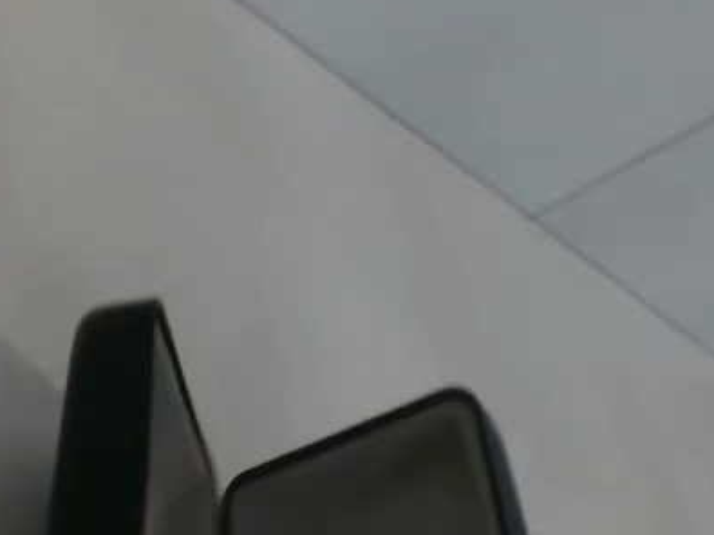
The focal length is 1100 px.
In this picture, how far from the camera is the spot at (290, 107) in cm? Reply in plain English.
Relative to the camera, the spot at (290, 107) sits at a depth of 40.7 cm.
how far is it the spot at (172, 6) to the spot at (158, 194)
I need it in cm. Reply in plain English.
The direct distance between the spot at (172, 6) and the spot at (158, 194) works out to 8.9 cm.
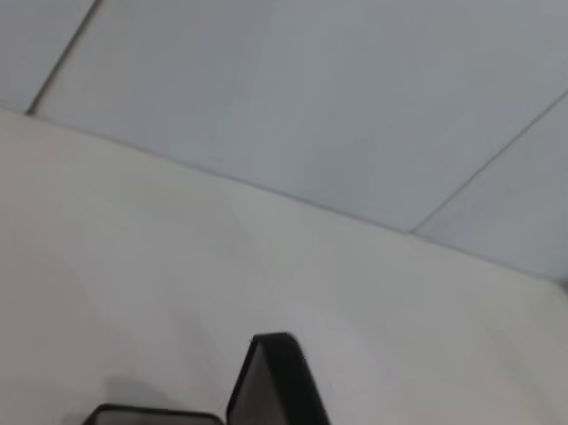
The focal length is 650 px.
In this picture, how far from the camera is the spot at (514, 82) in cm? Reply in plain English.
Relative to the camera, the spot at (514, 82) sits at a depth of 50.9 cm.
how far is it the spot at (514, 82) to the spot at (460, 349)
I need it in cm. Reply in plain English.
The direct distance between the spot at (514, 82) and the spot at (460, 349) works out to 21.5 cm.
